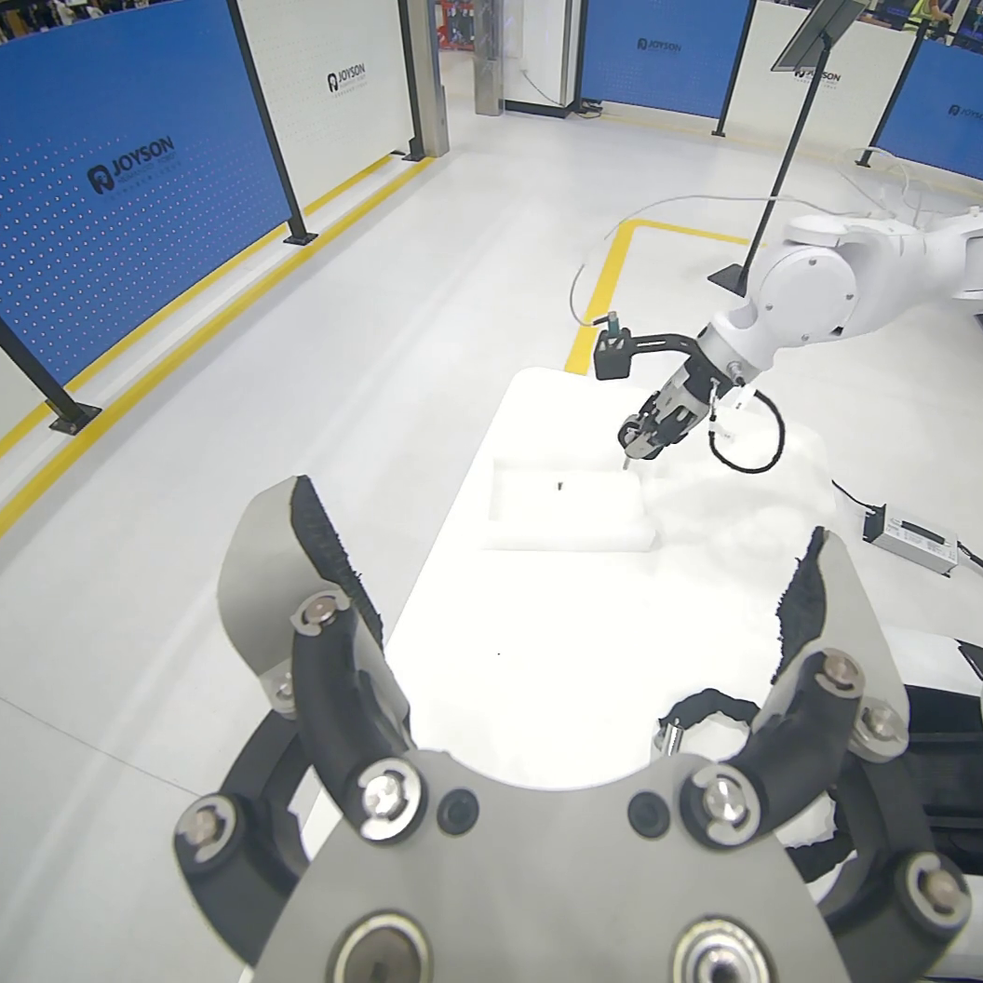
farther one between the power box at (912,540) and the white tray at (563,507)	the power box
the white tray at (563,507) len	246 mm
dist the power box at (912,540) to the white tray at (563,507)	1349 mm
